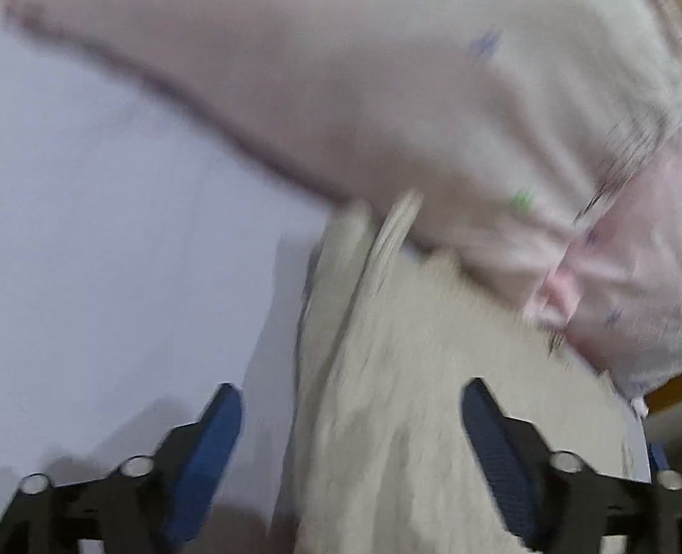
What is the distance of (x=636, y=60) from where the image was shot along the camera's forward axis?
184 millimetres

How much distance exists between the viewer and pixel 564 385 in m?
0.332

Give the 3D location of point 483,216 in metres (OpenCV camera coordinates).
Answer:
(0.097, -0.042, 0.251)

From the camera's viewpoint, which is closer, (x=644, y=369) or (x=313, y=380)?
(x=313, y=380)

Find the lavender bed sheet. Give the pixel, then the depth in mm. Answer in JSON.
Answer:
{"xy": [40, 255], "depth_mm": 116}

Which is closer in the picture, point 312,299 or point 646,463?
point 312,299

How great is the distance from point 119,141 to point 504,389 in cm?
29.2

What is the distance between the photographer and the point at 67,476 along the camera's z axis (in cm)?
8.8

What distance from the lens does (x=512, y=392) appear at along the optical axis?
26.5 cm

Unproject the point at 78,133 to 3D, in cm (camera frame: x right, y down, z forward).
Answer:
(-12.9, -7.1, 14.9)

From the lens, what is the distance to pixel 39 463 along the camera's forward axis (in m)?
0.084

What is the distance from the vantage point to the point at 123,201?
151 millimetres

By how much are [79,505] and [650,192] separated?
46.7 centimetres

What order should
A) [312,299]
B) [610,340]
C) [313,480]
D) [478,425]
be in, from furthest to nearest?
[610,340]
[312,299]
[313,480]
[478,425]

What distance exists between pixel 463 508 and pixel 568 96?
26.2cm

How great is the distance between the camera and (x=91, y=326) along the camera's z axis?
0.120 m

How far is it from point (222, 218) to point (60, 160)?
0.087 m

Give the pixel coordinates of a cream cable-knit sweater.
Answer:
(417, 476)

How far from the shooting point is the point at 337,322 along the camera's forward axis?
0.581 ft
